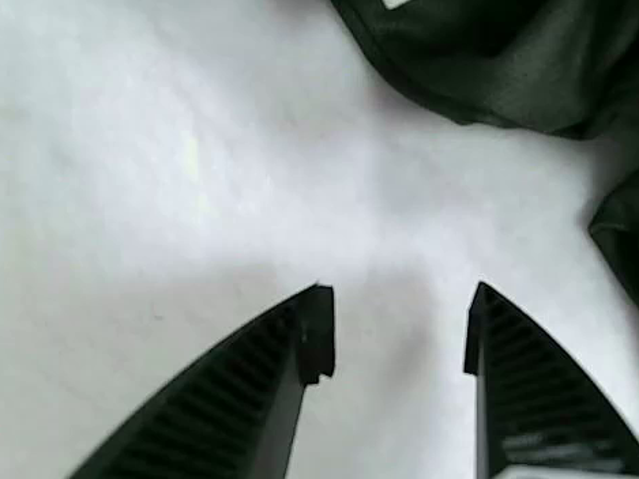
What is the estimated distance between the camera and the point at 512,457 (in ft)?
0.273

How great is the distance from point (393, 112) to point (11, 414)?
11.1cm

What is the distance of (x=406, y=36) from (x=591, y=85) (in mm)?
43

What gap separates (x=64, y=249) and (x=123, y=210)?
0.016 meters

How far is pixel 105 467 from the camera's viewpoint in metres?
0.087

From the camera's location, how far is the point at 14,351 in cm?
14.7

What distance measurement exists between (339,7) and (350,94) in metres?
0.021

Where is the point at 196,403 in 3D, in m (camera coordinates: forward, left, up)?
(0.098, 0.019, -0.025)

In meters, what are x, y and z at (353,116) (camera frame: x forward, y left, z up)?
(0.142, -0.008, 0.029)

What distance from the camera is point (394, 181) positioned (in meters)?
0.140

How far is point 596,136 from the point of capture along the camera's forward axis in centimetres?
13.4

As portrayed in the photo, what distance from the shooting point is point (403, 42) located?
14.1 cm

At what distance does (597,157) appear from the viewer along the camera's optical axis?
135 millimetres

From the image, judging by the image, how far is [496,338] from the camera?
110mm

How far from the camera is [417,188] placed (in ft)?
0.456

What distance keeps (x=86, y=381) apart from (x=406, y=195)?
0.084 m

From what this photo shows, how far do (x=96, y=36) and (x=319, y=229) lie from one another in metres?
0.072

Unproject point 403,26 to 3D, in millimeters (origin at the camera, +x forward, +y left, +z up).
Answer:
(141, -20, 50)
